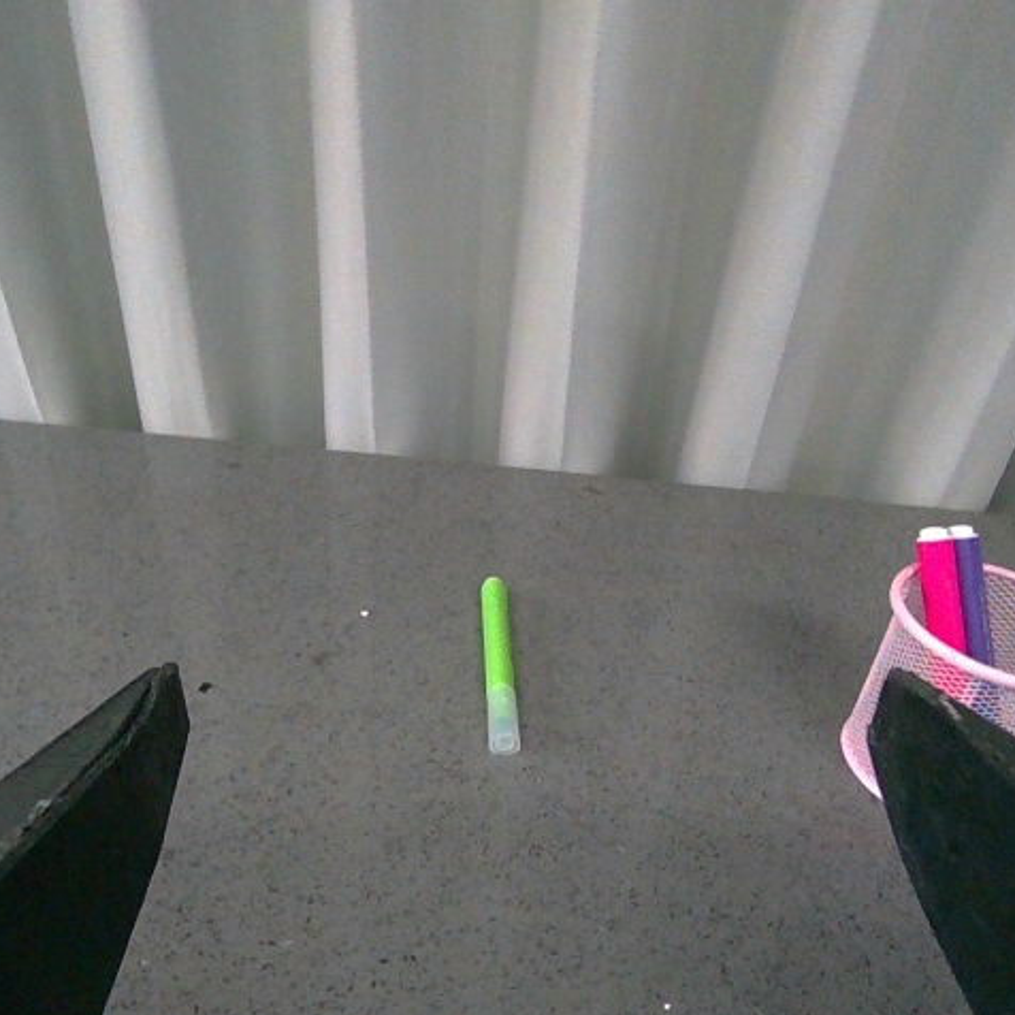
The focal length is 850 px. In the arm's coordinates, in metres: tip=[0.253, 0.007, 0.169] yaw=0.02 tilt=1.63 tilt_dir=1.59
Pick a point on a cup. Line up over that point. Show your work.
Cup: at (988, 691)
Spot straight below the gripper: below the image
Offset right in the image ≈ 0.227 m
Offset up in the image ≈ 0.205 m
Image right, in the arm's axes = (cos(yaw), sin(yaw)) = (cos(0.02), sin(0.02)) = (1.000, 0.020)
Image up, in the arm's axes = (-sin(yaw), cos(yaw)) = (-0.020, 1.000)
Move = offset right × image right + offset up × image up = 0.227 × (1.000, 0.020) + 0.205 × (-0.020, 1.000) = (0.223, 0.210) m
Target = tip + move = (0.253, 0.007) + (0.223, 0.210) = (0.476, 0.217) m
Distance to move = √(0.223² + 0.210²) = 0.306 m
Lined up to begin with (within 0.02 m)? 0.306 ≥ 0.02, so no
